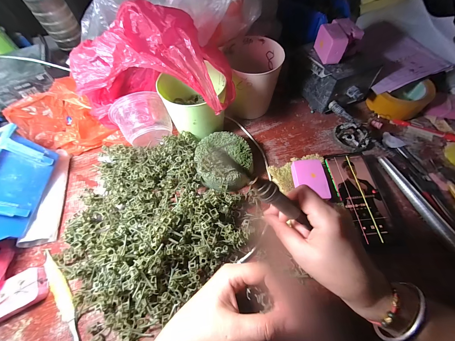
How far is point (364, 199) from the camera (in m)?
0.326
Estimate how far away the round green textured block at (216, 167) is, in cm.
35.8
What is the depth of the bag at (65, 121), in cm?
39.5
